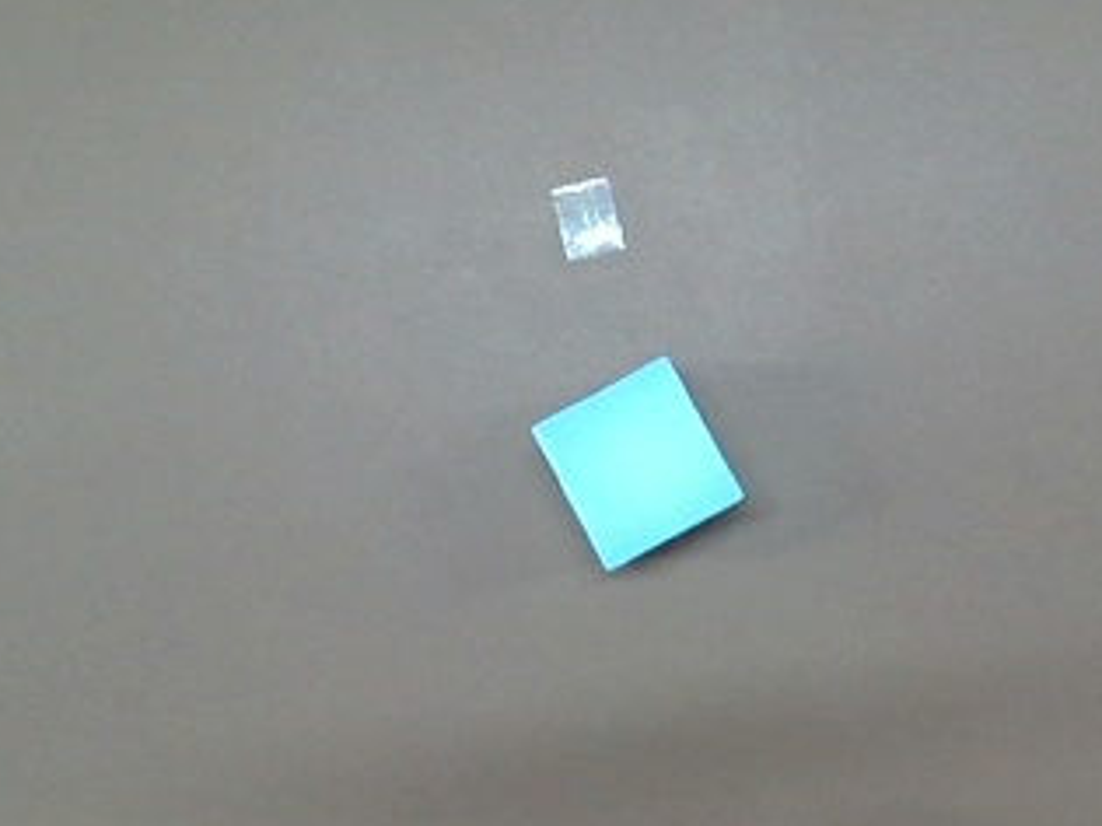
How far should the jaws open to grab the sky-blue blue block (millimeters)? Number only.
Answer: 59
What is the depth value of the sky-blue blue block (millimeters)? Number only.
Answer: 531
